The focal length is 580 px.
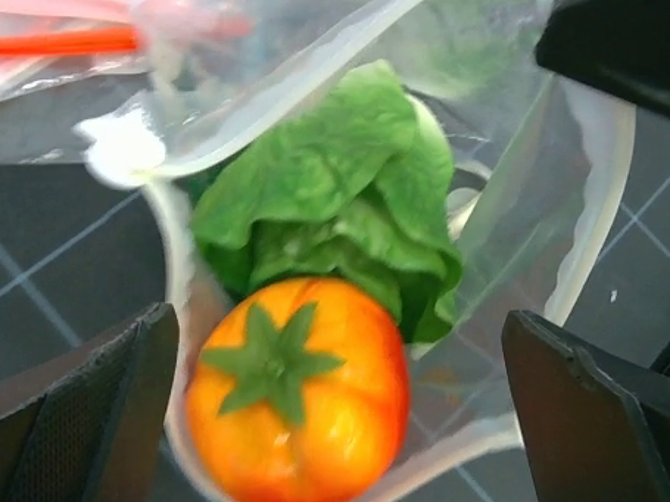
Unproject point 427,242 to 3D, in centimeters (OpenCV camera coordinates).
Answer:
(3.4, -0.3, 20.8)

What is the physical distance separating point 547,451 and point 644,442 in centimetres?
4.1

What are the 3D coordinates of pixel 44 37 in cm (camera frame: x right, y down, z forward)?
(-16.7, -12.3, 33.7)

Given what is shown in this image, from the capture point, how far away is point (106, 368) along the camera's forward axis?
4.14 inches

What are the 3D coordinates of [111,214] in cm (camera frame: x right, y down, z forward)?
(-12.5, -2.1, 32.8)

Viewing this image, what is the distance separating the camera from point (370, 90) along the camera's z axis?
0.751 feet

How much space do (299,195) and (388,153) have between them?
37mm

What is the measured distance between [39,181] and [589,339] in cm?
34.0

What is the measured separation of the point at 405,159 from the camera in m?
0.219

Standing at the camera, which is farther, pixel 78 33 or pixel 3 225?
pixel 78 33

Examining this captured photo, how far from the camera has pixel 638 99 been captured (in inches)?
3.86

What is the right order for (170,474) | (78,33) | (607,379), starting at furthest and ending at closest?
1. (78,33)
2. (170,474)
3. (607,379)

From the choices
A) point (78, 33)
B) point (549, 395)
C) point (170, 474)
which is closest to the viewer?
point (549, 395)

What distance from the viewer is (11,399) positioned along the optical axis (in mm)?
88

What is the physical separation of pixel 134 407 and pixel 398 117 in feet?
0.493

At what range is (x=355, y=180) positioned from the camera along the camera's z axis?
0.683 feet

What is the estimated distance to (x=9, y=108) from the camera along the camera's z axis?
0.333 m

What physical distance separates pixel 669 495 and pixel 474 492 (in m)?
0.270

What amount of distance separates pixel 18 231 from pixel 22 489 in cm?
27.5

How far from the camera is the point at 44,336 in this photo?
1.000 feet

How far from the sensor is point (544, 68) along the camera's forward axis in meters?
0.104

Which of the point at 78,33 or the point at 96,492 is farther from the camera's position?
the point at 78,33

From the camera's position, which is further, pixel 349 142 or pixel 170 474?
pixel 170 474
